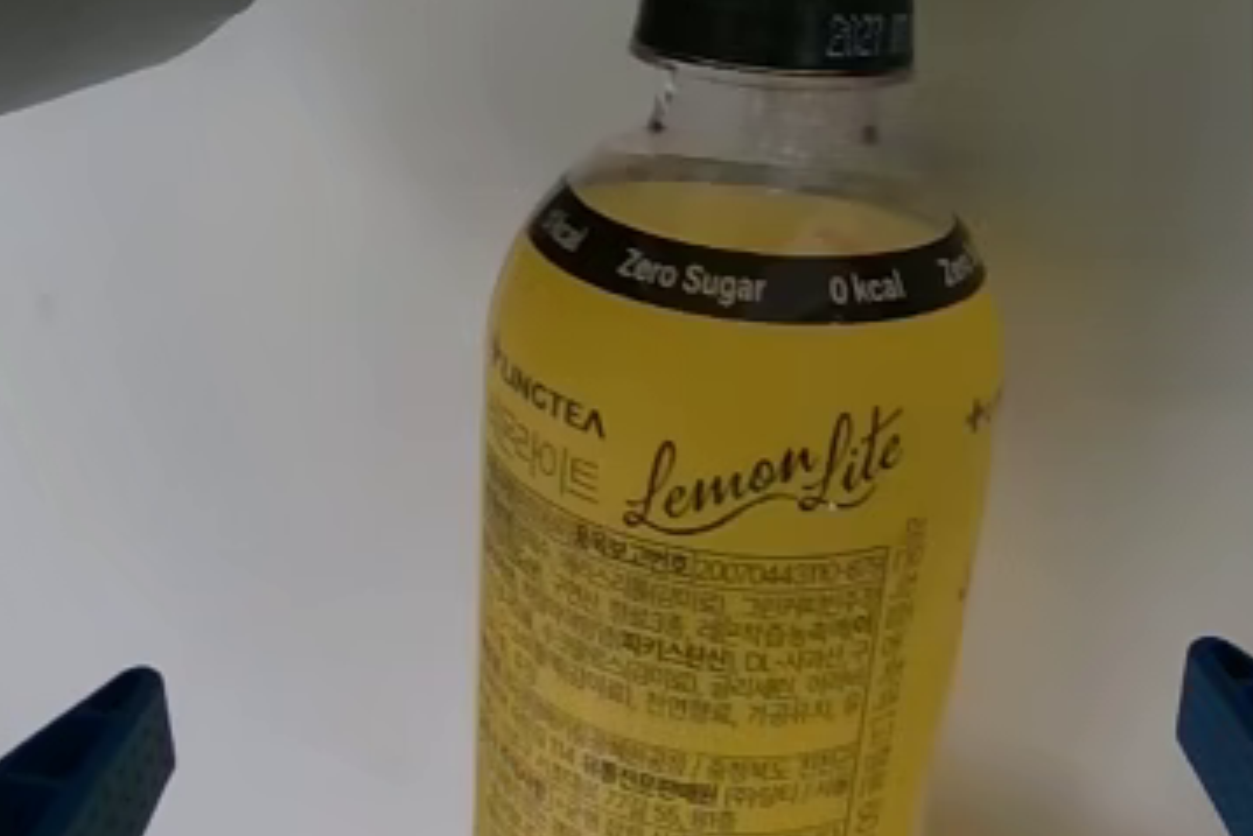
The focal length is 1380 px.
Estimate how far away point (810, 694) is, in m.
0.15
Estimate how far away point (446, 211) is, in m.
0.23
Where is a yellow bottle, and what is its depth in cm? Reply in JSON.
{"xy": [736, 428], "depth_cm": 14.2}
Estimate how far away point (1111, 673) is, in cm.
19.5
